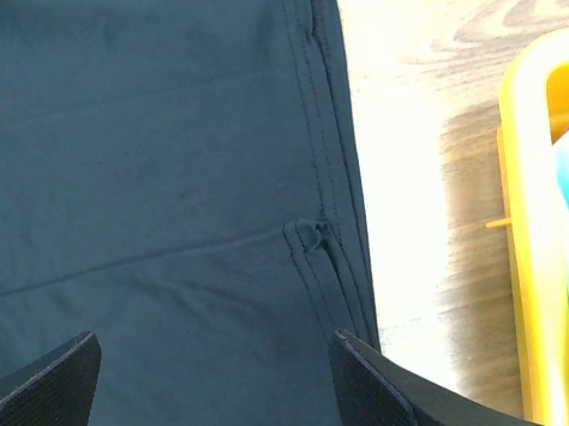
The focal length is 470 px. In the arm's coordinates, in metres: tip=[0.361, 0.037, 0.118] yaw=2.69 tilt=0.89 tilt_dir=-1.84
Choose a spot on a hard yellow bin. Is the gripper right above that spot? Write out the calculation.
Hard yellow bin: pixel (561, 70)
Where the gripper would land: (261, 317)
Gap right in the image ≈ 0.117 m
Gap up in the image ≈ 0.093 m
Image right, in the arm's axes = (cos(yaw), sin(yaw)) = (cos(2.69), sin(2.69)) = (-0.900, 0.436)
Image up, in the arm's axes = (-sin(yaw), cos(yaw)) = (-0.436, -0.900)
Move = gap right * image right + gap up * image up = 0.117 * (-0.900, 0.436) + 0.093 * (-0.436, -0.900) = (-0.146, -0.033) m
New position = tip + move = (0.361, 0.037) + (-0.146, -0.033) = (0.215, 0.004) m
Distance to move = sqrt((-0.146)^2 + (-0.033)^2) = 0.150 m
Lined up (within 0.02 m)? 0.150 >= 0.02, so no
